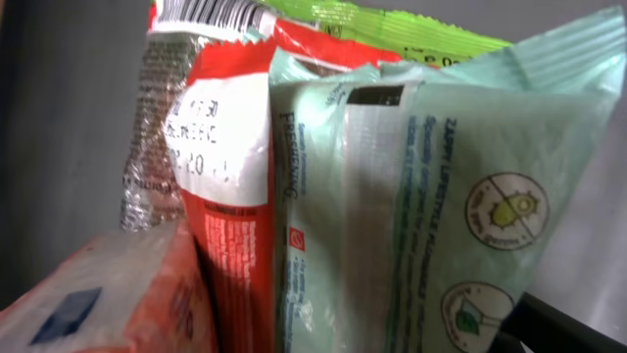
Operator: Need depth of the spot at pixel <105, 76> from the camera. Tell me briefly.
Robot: Close to 111 millimetres.
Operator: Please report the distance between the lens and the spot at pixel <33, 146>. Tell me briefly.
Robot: Roughly 107 millimetres from the viewpoint.
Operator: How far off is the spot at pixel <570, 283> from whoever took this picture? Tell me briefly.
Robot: About 116 millimetres.
